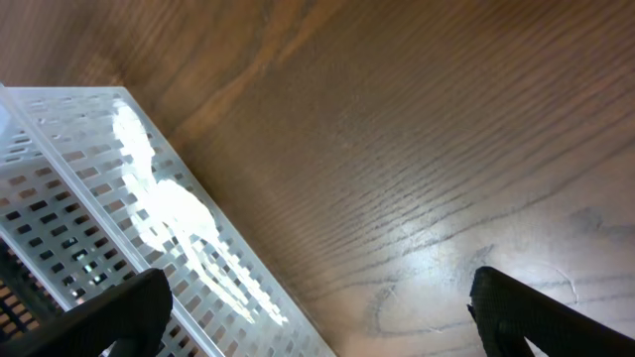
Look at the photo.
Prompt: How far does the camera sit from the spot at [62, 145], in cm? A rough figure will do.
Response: 20 cm

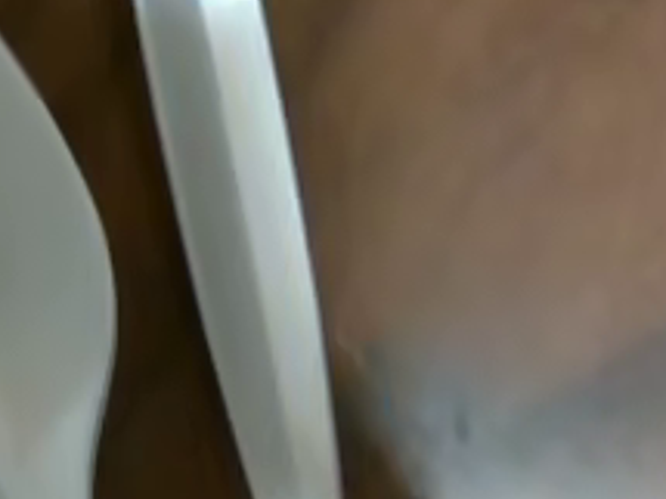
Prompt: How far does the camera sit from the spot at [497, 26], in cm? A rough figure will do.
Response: 10 cm

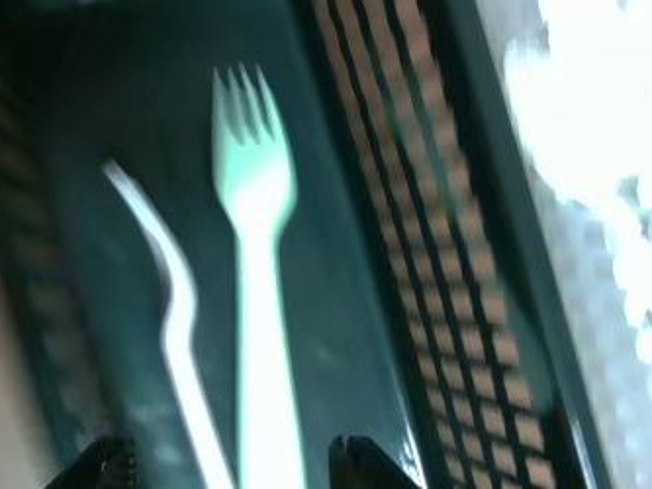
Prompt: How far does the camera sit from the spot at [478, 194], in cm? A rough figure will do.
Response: 18 cm

